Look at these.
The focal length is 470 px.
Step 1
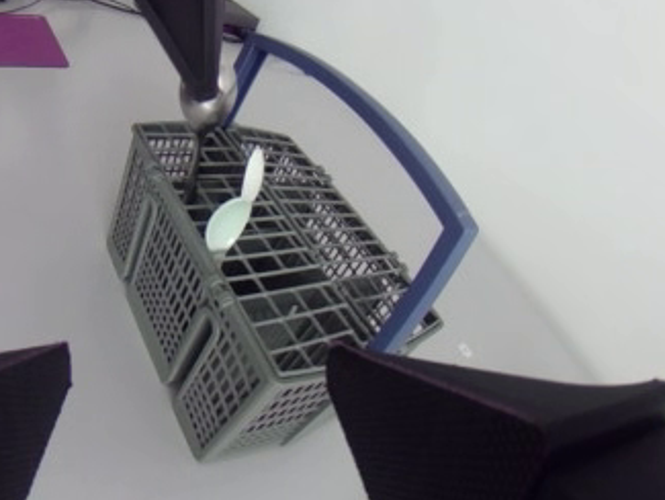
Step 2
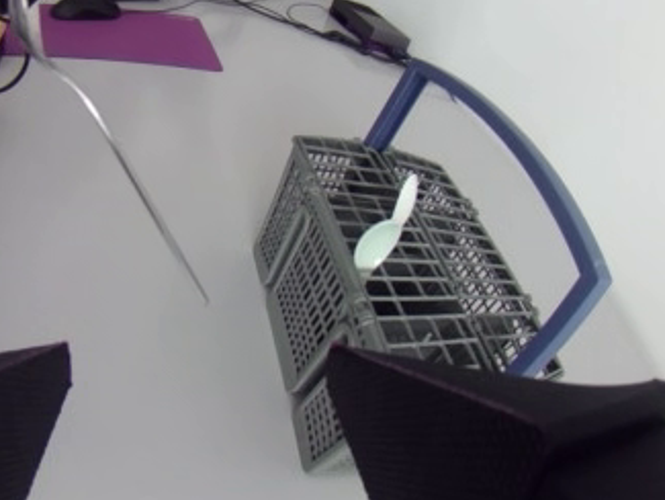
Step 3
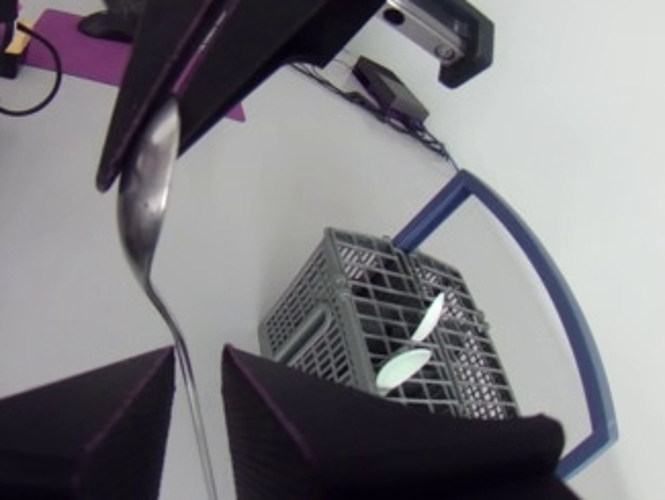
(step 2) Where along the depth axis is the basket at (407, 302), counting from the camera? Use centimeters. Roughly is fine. roughly 27 centimetres
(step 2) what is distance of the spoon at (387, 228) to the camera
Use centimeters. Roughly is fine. roughly 26 centimetres
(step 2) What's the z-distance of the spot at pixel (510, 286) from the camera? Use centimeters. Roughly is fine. roughly 33 centimetres
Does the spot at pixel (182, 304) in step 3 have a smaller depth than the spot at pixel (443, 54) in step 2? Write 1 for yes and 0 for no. 1
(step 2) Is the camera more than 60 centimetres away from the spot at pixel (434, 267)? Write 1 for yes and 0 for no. 0
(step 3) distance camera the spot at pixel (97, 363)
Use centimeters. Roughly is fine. roughly 29 centimetres
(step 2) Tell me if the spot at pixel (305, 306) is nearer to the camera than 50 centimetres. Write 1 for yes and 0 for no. 1
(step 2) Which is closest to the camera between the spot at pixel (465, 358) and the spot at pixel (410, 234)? the spot at pixel (465, 358)
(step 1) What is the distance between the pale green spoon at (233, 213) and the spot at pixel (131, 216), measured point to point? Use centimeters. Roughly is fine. roughly 11 centimetres
